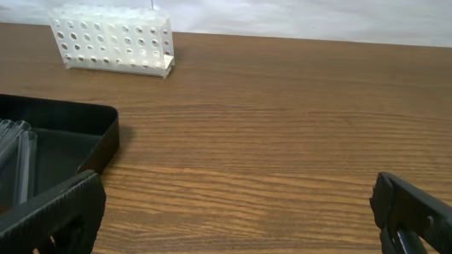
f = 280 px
How far off are the gripper fingertips from the test tube at pixel (23,193)?

275 mm

